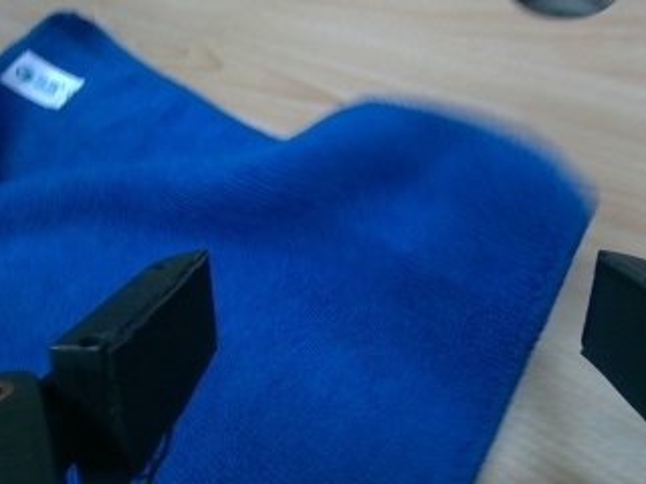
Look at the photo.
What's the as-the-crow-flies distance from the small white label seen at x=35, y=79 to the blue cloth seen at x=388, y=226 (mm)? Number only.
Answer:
207
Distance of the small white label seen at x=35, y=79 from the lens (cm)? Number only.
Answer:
22.5
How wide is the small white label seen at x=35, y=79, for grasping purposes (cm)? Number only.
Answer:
2.2
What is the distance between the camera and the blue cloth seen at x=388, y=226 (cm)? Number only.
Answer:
15.5
